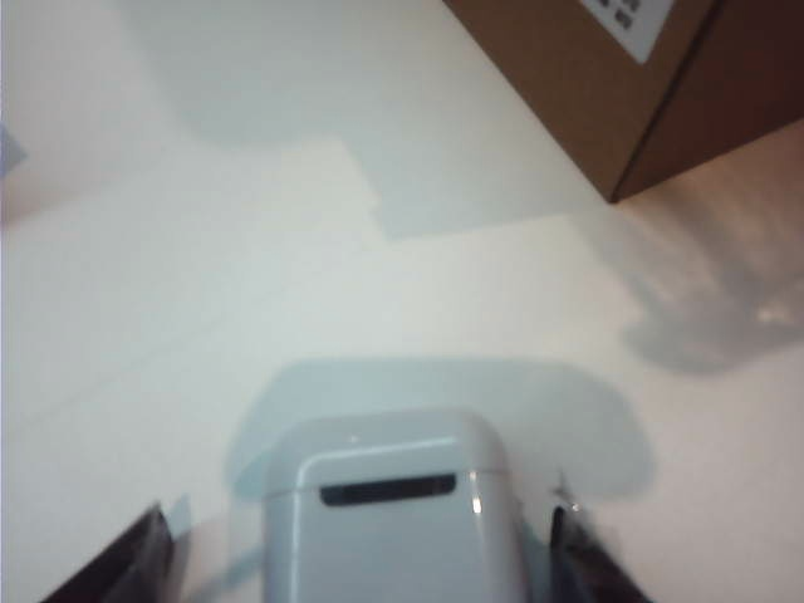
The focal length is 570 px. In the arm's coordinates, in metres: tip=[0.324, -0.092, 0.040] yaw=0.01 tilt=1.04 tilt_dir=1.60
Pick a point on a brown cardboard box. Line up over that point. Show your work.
Brown cardboard box: pixel (719, 82)
Where the gripper would land: (356, 531)
Gap right in the image ≈ 0.073 m
Gap up in the image ≈ 0.089 m
Image right, in the arm's axes = (cos(yaw), sin(yaw)) = (cos(0.01), sin(0.01)) = (1.000, 0.010)
Image up, in the arm's axes = (-sin(yaw), cos(yaw)) = (-0.010, 1.000)
Move = gap right · image right + gap up · image up = 0.073 · (1.000, 0.010) + 0.089 · (-0.010, 1.000) = (0.072, 0.090) m
Target = tip + move = (0.324, -0.092) + (0.072, 0.090) = (0.396, -0.002) m
Distance to move = √(0.072² + 0.090²) = 0.115 m
Lined up before the move (within 0.02 m)? 0.115 ≥ 0.02, so no
